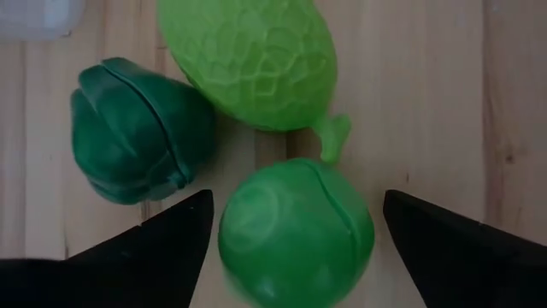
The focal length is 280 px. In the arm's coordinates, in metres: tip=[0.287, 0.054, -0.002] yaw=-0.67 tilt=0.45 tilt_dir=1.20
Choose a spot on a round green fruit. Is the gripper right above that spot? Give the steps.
Round green fruit: at (294, 231)
Where the gripper would land: (301, 205)
Gap right in the image ≈ 0.000 m
Gap up in the image ≈ -0.004 m
Image right, in the arm's axes = (cos(yaw), sin(yaw)) = (cos(-0.67), sin(-0.67)) = (0.784, -0.621)
Image up, in the arm's axes = (-sin(yaw), cos(yaw)) = (0.621, 0.784)
Move = gap right × image right + gap up × image up = 0.000 × (0.784, -0.621) + (-0.004) × (0.621, 0.784) = (-0.002, -0.003) m
Target = tip + move = (0.287, 0.054) + (-0.002, -0.003) = (0.285, 0.051) m
Length of the move = √((-0.002)² + (-0.003)²) = 0.004 m
Lined up (within 0.02 m)? 0.004 < 0.02, so yes
